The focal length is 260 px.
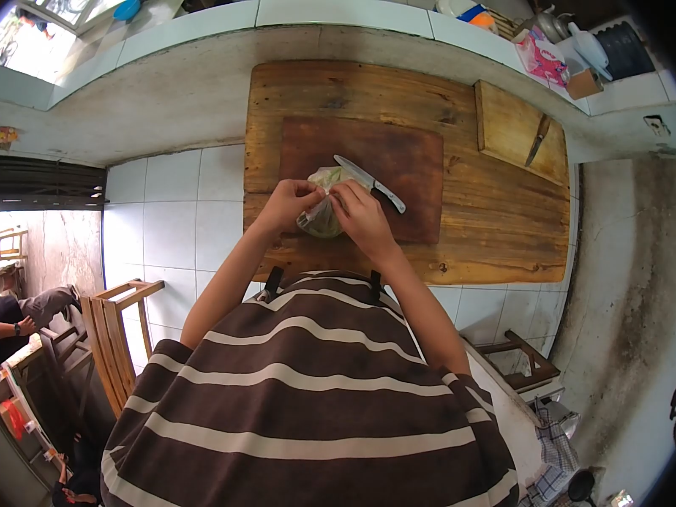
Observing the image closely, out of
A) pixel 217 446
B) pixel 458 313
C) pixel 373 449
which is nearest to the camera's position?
pixel 217 446

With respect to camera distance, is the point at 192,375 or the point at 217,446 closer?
the point at 217,446

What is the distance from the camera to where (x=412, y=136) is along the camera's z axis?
0.588 meters

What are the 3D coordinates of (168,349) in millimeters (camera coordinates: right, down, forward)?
(-217, 123, 267)

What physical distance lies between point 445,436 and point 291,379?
16.4cm

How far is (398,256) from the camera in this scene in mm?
423

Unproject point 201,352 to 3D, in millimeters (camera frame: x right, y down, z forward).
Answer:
(-169, 123, 275)

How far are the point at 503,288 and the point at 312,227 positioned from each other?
1.621 metres

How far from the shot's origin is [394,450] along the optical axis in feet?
0.557

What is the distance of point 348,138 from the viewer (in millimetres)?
576

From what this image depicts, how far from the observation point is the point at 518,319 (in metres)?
1.693

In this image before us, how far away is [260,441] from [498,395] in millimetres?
1289

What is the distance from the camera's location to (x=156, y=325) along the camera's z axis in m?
1.405

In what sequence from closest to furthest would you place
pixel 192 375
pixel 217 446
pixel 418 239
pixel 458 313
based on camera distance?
pixel 217 446 < pixel 192 375 < pixel 418 239 < pixel 458 313

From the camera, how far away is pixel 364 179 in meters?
0.589

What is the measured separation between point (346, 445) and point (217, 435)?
108mm

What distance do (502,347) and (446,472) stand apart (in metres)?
1.750

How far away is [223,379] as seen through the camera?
0.229 metres

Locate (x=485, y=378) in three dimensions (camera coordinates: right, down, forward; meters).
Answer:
(0.774, 0.627, 1.068)

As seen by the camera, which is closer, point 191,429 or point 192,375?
point 191,429

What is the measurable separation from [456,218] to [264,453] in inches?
26.60

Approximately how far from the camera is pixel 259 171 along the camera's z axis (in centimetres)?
58.9

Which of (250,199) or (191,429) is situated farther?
(250,199)
